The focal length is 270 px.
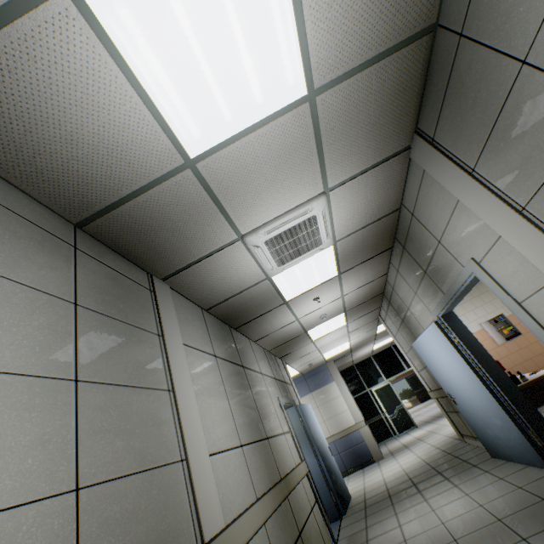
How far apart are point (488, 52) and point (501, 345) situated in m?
7.23

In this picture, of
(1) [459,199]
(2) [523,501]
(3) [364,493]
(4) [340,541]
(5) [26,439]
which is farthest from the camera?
(3) [364,493]

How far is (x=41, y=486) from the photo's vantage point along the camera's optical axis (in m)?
1.07

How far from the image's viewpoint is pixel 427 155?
262 cm

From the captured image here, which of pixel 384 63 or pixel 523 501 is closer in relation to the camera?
pixel 384 63

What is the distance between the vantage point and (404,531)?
11.5 feet

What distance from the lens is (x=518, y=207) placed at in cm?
204

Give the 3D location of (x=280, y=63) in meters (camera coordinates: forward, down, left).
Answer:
(1.71, -1.31, -0.05)

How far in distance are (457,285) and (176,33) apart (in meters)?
3.56

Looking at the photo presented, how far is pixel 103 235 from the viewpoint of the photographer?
2191 mm

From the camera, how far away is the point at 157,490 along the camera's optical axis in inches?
62.0

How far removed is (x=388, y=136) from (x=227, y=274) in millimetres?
2208

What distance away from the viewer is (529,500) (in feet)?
9.51

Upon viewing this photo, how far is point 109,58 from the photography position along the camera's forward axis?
1.39 m

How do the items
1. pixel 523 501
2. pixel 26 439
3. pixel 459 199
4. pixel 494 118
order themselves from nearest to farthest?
pixel 26 439
pixel 494 118
pixel 459 199
pixel 523 501

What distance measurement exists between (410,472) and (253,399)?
4.52 metres

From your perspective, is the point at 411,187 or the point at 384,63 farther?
the point at 411,187

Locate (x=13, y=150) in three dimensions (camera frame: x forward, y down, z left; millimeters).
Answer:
(1535, -688, 1461)

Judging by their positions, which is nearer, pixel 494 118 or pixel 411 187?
pixel 494 118

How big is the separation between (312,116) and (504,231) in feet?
5.94

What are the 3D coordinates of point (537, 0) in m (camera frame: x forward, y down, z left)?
(1.37, -1.37, -1.34)

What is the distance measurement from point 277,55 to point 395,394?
13457 millimetres

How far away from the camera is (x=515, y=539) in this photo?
2.45 metres
